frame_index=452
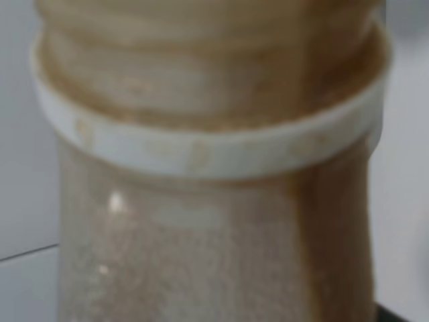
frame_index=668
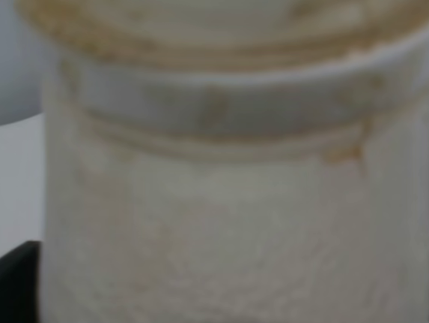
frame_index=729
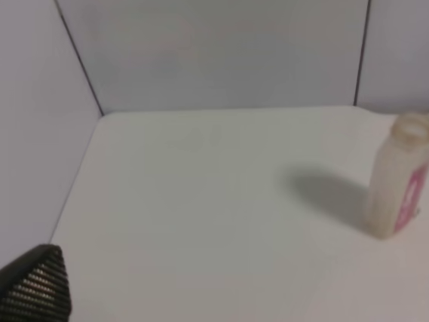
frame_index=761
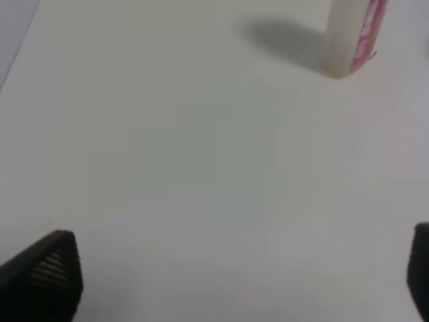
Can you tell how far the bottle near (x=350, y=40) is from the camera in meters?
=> Its depth is about 0.423 m.
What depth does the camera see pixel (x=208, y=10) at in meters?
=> It's roughly 0.576 m from the lens.
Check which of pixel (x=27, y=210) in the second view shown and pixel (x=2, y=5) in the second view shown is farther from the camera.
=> Pixel (x=2, y=5) in the second view shown is the farther one.
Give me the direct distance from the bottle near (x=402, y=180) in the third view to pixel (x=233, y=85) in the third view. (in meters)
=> Somewhere around 0.325 m.
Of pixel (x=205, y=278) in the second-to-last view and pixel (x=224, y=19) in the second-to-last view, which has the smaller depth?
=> Pixel (x=205, y=278) in the second-to-last view is nearer.
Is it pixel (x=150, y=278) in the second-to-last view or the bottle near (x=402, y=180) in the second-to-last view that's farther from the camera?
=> Pixel (x=150, y=278) in the second-to-last view is further away.
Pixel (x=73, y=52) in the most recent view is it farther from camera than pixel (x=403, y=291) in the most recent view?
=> yes
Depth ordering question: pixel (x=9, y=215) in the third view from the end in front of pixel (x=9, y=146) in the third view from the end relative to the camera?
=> yes
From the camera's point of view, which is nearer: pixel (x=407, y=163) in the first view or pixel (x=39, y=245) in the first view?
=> The closer one is pixel (x=407, y=163) in the first view.
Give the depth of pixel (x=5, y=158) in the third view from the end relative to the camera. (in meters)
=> 0.199 m.
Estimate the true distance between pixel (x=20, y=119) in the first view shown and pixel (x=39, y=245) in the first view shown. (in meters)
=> Just about 0.193 m.
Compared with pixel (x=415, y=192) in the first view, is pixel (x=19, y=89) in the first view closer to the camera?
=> no
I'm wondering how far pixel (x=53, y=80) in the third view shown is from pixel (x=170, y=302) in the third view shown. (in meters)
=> Roughly 0.324 m.
